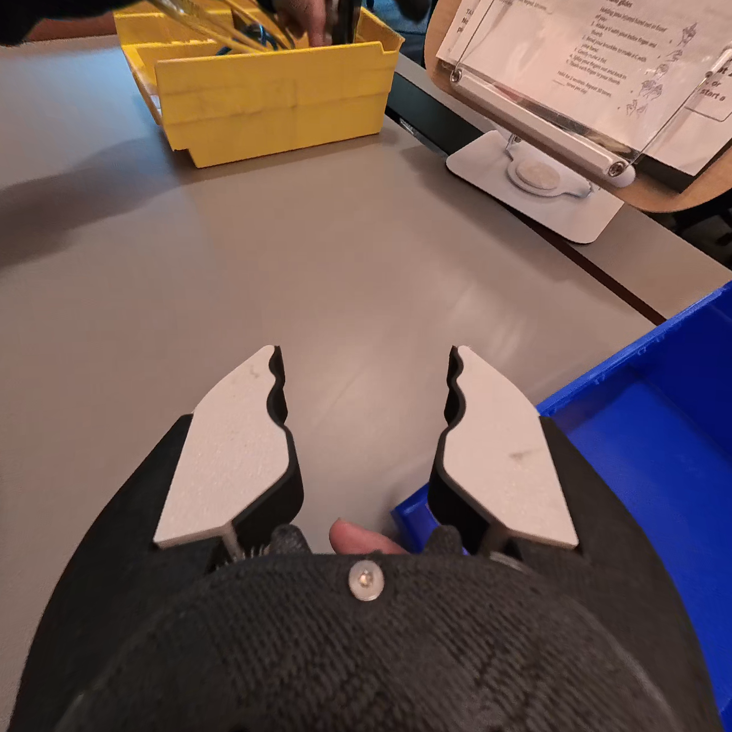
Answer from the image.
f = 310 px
Would you say the point at [242, 79] or the point at [150, 421] is farther from the camera?

point at [242, 79]

Report the depth value at the point at [593, 283]. Give it in centimeters. Digits only.

35.2

I'm trying to figure out if the point at [719, 504] or the point at [294, 31] is closer to the camera. Which?

point at [719, 504]

